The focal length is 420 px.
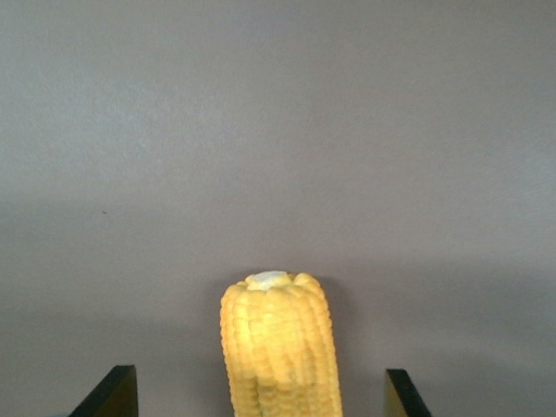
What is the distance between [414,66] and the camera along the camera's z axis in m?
0.211

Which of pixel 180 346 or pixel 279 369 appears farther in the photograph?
pixel 180 346

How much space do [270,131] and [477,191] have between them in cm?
10.9

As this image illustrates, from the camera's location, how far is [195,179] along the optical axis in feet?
0.734

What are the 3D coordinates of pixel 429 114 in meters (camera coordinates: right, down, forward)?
(0.076, -0.047, 0.211)

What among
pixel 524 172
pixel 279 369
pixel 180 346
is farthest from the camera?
pixel 180 346

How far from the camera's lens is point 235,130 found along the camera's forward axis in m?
0.221

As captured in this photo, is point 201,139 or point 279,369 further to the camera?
point 201,139

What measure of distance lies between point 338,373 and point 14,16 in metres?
0.256

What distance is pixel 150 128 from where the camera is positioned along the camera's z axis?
0.225 metres

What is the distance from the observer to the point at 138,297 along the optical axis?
0.749 ft

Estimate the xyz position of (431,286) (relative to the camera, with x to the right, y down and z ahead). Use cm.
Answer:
(7.9, 4.0, 21.3)

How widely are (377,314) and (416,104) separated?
10.9 centimetres

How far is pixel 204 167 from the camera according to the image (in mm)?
223

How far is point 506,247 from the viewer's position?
209 mm

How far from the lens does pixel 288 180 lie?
0.718 ft

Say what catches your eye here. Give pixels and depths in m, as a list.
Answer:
- yellow-orange corn cob (281,381): 0.176 m

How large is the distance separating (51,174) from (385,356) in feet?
0.669
